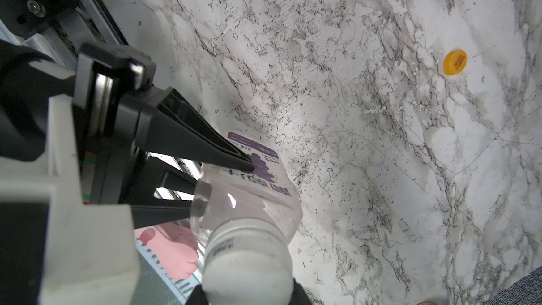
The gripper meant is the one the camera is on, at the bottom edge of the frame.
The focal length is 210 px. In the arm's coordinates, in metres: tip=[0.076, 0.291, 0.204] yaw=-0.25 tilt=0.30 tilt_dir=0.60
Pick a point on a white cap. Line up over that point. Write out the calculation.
White cap: pixel (246, 276)
Where the gripper would land: (225, 182)
Offset right in the picture ≈ -0.006 m (measured parallel to the ground, though from here the point appears right of the landing spot)
Offset up in the picture ≈ 0.020 m (measured parallel to the ground, though from here the point appears below the landing spot)
Picture right, in the arm's axes = (cos(yaw), sin(yaw)) = (cos(-0.25), sin(-0.25)) = (0.969, -0.247)
Picture up, in the arm's axes = (-sin(yaw), cos(yaw)) = (0.247, 0.969)
Move = offset right · picture right + offset up · picture up = -0.006 · (0.969, -0.247) + 0.020 · (0.247, 0.969) = (-0.001, 0.021) m
New position = tip + move = (0.076, 0.291) + (-0.001, 0.021) = (0.075, 0.312) m
Length of the move = √((-0.001)² + 0.021²) = 0.021 m
Lined up before the move (within 0.02 m)? 0.021 ≥ 0.02, so no
